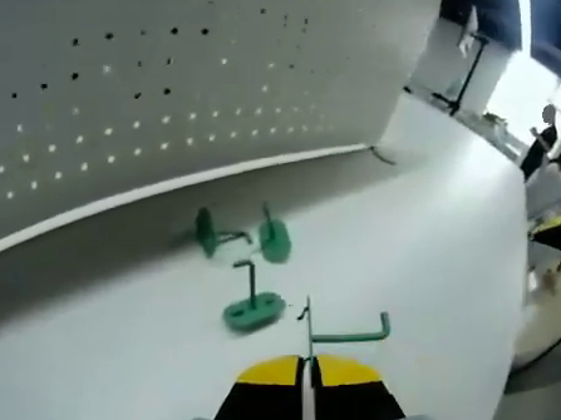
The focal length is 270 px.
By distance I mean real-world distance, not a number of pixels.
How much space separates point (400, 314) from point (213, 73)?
0.878 feet

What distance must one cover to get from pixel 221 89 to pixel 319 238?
0.556ft

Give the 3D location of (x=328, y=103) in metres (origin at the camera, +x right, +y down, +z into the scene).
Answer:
(0.060, -0.140, 0.326)

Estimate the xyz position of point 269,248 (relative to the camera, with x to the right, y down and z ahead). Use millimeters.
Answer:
(-10, 33, 227)

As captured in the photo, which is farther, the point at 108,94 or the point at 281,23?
the point at 281,23

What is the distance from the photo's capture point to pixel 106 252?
184 millimetres

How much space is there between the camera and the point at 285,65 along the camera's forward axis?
0.810 feet

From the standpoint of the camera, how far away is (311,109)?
317mm

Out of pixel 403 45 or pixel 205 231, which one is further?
pixel 403 45

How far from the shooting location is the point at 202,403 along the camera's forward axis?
0.123 m

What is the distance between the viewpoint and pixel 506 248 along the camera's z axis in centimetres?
34.2

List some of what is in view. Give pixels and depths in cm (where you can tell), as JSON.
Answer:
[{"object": "white counter", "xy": [424, 237], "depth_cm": 30.0}, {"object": "perforated mounting panel", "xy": [148, 74], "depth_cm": 17.1}, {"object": "thin green wire hook", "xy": [347, 337]}]

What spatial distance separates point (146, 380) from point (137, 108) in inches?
7.76

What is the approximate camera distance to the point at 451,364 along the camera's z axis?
0.551 feet

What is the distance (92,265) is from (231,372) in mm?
137

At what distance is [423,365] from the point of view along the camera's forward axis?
0.166 meters

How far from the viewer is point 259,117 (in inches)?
10.85

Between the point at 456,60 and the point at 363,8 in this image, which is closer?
the point at 363,8
